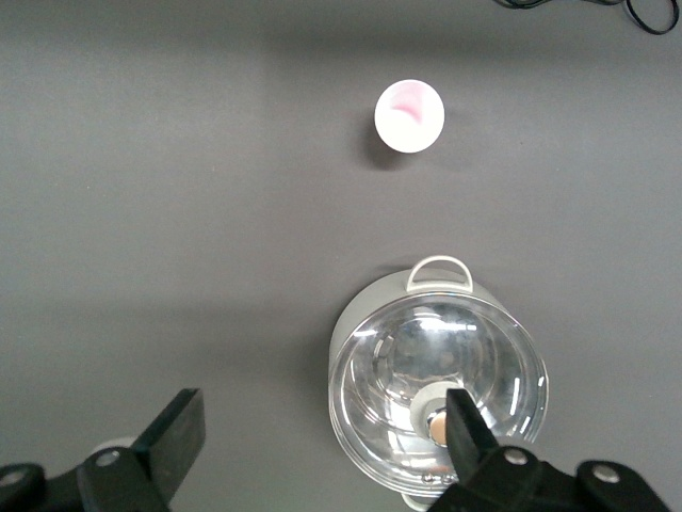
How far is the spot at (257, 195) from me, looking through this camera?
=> 21.5 in.
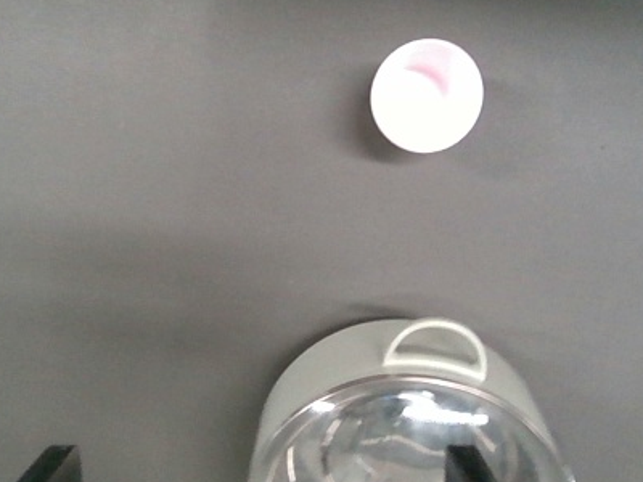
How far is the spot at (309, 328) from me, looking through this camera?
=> 22.1 in.
